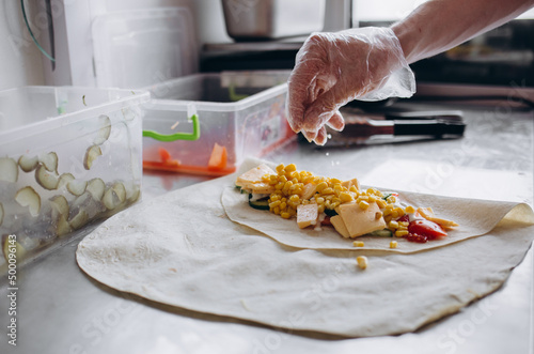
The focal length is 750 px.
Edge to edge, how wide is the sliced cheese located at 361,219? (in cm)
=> 3.4
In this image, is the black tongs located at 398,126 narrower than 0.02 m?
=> No.
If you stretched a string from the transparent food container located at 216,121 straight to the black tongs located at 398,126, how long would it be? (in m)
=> 0.285
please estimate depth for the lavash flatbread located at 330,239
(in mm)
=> 709
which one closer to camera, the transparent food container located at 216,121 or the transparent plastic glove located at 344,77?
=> transparent plastic glove
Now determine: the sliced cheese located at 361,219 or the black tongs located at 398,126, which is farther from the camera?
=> black tongs
